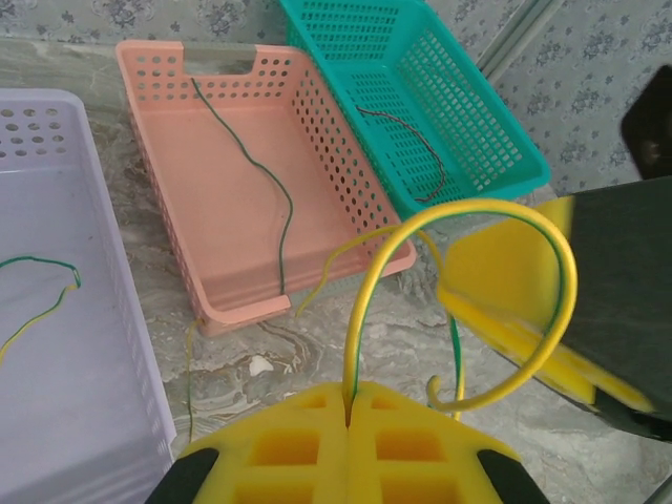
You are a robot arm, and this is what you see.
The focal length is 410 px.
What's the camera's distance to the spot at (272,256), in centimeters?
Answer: 43.2 centimeters
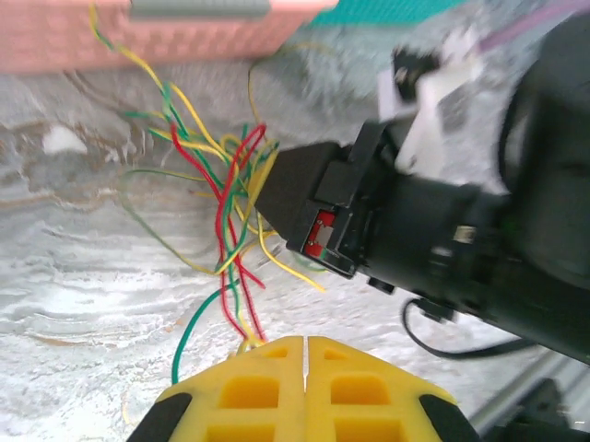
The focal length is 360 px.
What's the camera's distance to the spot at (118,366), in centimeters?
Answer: 20.1 centimeters
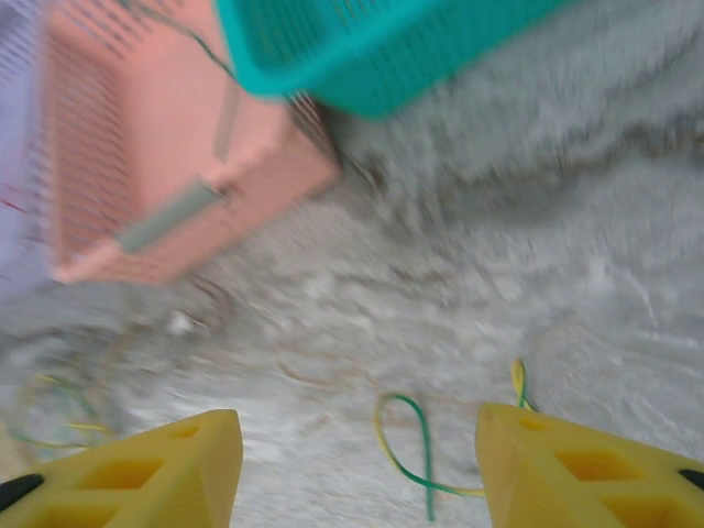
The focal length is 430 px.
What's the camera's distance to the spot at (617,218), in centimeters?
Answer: 22.6 centimeters
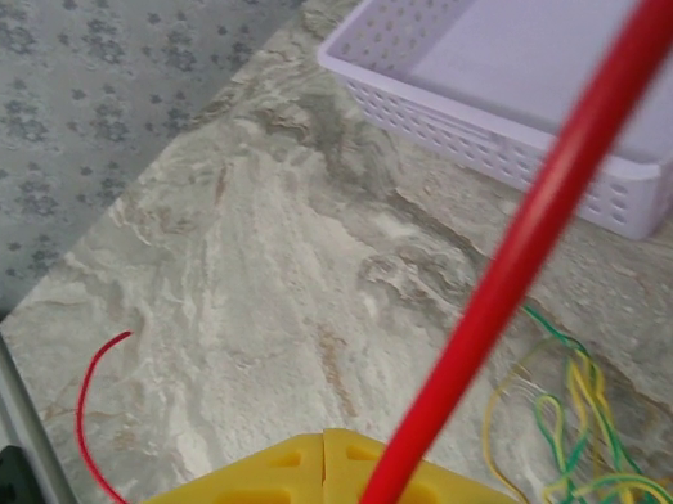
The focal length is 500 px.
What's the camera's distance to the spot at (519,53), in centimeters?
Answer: 40.9 centimeters
